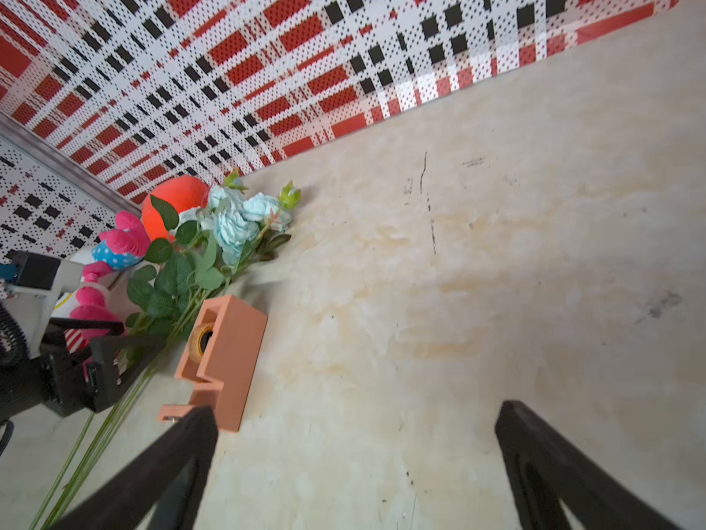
depth reading for the point at column 592, row 492 ... 0.063m
measured depth of the point at column 141, row 337 ... 0.348m
range to the point at column 257, row 272 ... 0.410m
the point at column 356, row 159 depth estimate ... 0.431m
lens-to-point at column 83, row 85 distance ... 0.526m
